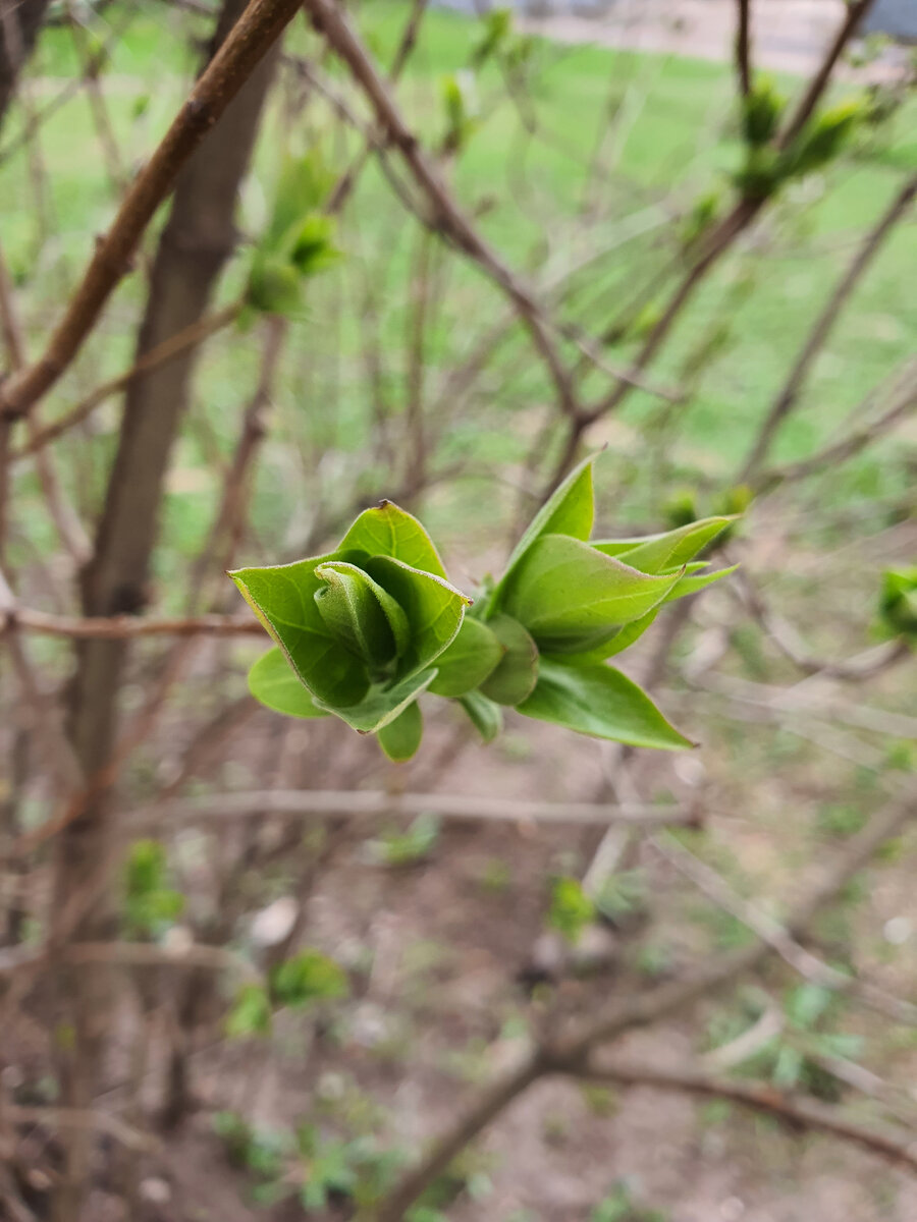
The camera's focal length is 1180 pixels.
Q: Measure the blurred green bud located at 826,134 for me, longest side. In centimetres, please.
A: 3
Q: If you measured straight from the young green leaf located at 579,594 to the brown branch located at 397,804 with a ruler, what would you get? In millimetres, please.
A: 210
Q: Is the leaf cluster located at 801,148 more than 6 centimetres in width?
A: No.
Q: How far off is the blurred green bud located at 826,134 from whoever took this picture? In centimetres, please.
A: 30
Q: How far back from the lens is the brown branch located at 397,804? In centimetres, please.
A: 37
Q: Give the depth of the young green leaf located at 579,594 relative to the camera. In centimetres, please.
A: 17
